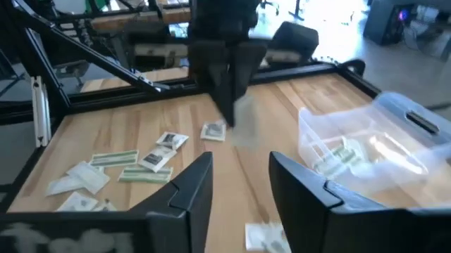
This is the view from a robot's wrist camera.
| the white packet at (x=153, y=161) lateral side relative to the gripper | left |
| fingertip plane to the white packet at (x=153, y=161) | 26.4 centimeters |
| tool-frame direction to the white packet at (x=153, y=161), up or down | down |
